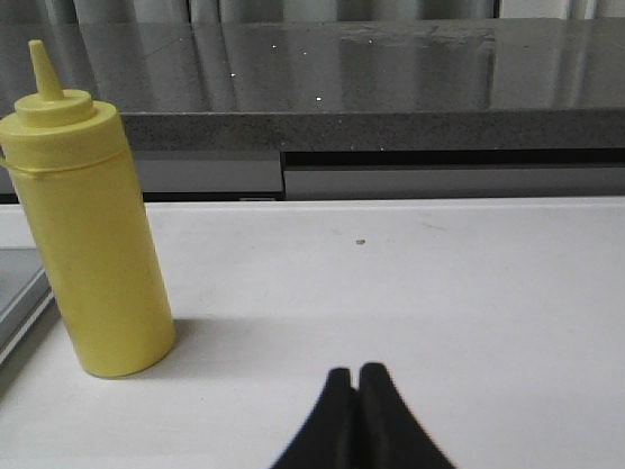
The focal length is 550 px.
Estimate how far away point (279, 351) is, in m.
0.381
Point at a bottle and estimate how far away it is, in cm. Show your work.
Pixel: (88, 226)
Edge pixels: (30, 41), (131, 375)
Size in the image = √((131 − 30)² + (375 − 41)²) = 349 px
Real size ≈ 20.1 cm
Depth = focal length × real size ÷ size in the image = 550 × 20.1 ÷ 349 = 31.7 cm
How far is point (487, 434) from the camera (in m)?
0.313
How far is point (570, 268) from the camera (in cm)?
46.1
